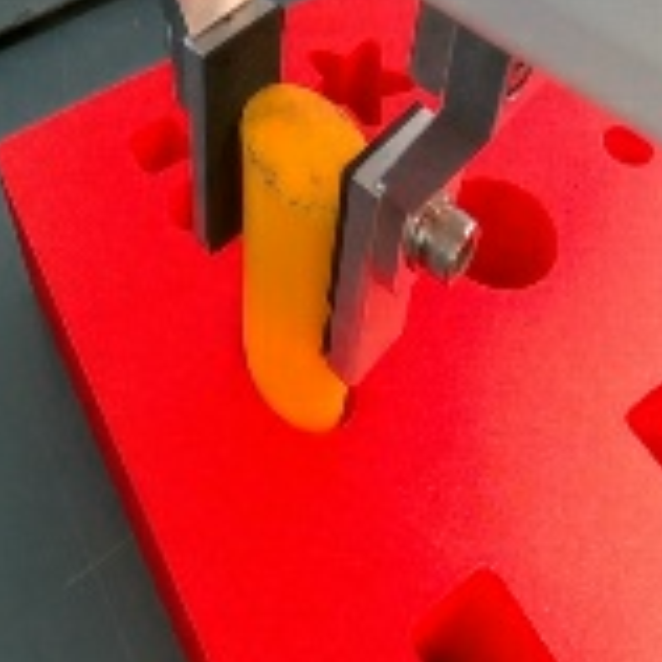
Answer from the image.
more remote of the surface at <647, 538> and the surface at <102, 504>: surface at <102, 504>
the surface at <437, 530> z distance from camera (m): 0.152
line length the surface at <278, 123> to the surface at <102, 504> (m): 0.116
estimated depth of the surface at <178, 131> (m): 0.222
viewer distance to the surface at <211, 182> (m): 0.141
the surface at <647, 509> distance from viewpoint (m): 0.159
3D distance between the surface at <211, 182> and the surface at <647, 509> (m): 0.115
